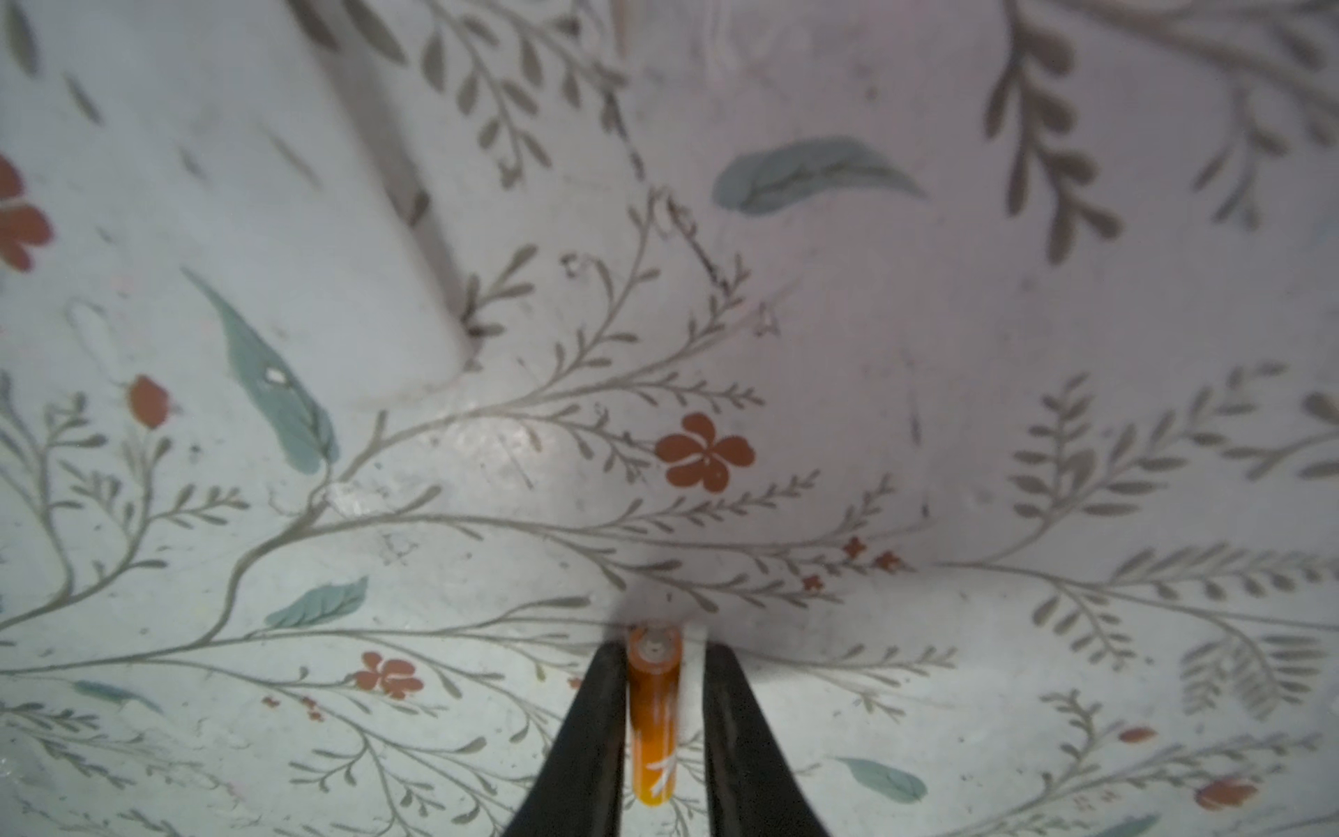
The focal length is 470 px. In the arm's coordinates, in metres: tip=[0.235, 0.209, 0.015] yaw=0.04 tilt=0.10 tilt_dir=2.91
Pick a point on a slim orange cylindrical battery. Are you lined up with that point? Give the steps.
Slim orange cylindrical battery: at (653, 640)
Where the gripper would land: (660, 673)
Offset right in the picture ≈ -0.002 m
Offset up in the picture ≈ 0.008 m
Picture right, in the arm's axes = (cos(yaw), sin(yaw)) = (cos(0.04), sin(0.04)) = (0.999, 0.040)
Picture up, in the arm's axes = (-sin(yaw), cos(yaw)) = (-0.040, 0.999)
Move = offset right · picture right + offset up · picture up = -0.002 · (0.999, 0.040) + 0.008 · (-0.040, 0.999) = (-0.002, 0.008) m
New position = tip + move = (0.235, 0.209) + (-0.002, 0.008) = (0.233, 0.217) m
Length of the move = √((-0.002)² + 0.008²) = 0.008 m
Lined up (within 0.02 m)? 0.008 < 0.02, so yes
